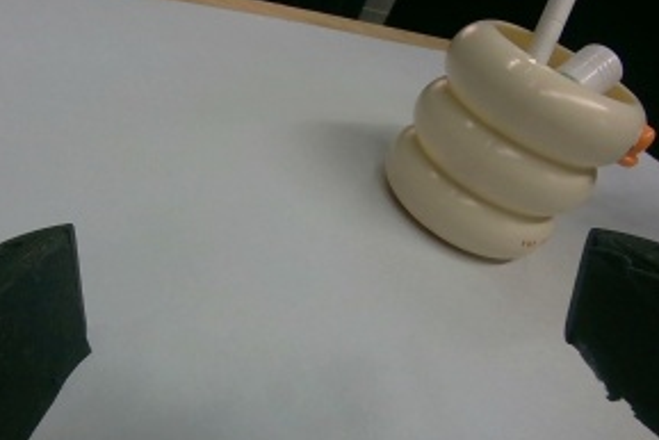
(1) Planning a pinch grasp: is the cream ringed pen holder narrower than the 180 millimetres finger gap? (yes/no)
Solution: yes
